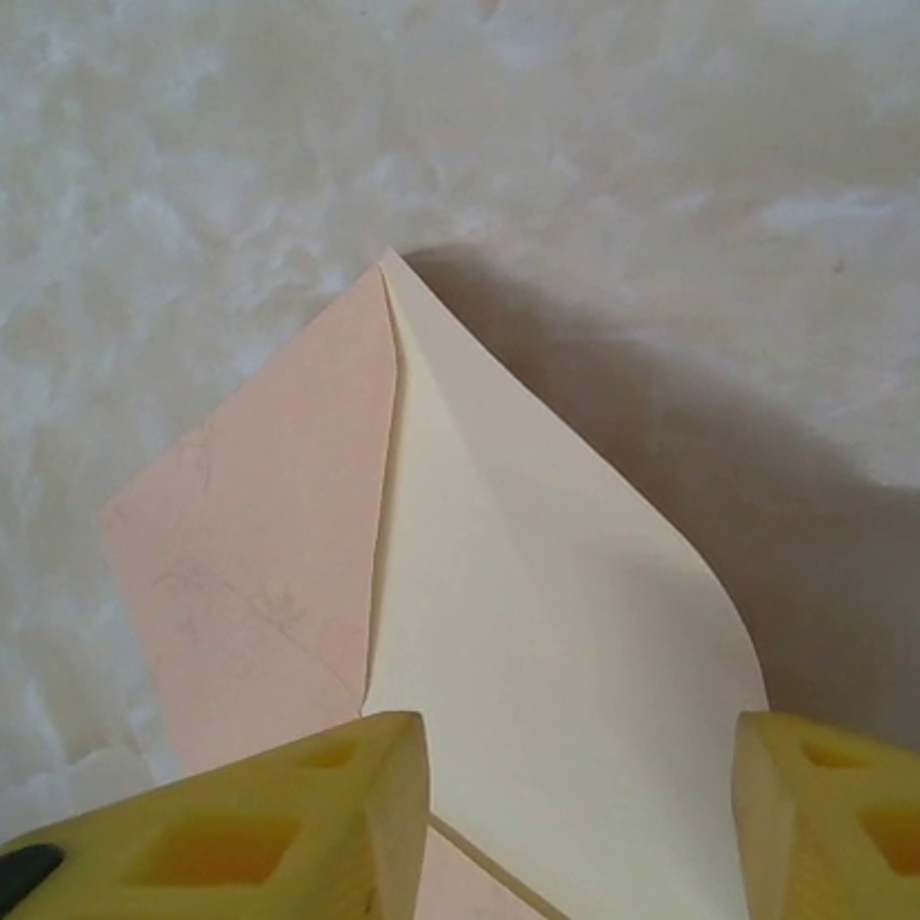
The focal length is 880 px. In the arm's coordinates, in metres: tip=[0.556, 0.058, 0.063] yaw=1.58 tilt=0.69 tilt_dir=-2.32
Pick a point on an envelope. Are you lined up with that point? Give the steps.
Envelope: pixel (381, 536)
Spot straight below the gripper: (739, 653)
Gap right in the picture ≈ -0.072 m
Gap up in the picture ≈ 0.014 m
Picture right, in the arm's axes = (cos(yaw), sin(yaw)) = (cos(1.58), sin(1.58)) = (-0.009, 1.000)
Picture up, in the arm's axes = (-sin(yaw), cos(yaw)) = (-1.000, -0.009)
Move = gap right * picture right + gap up * picture up = -0.072 * (-0.009, 1.000) + 0.014 * (-1.000, -0.009) = (-0.013, -0.072) m
New position = tip + move = (0.556, 0.058) + (-0.013, -0.072) = (0.543, -0.014) m
Distance to move = sqrt((-0.013)^2 + (-0.072)^2) = 0.073 m
Lined up (within 0.02 m)? 0.073 >= 0.02, so no
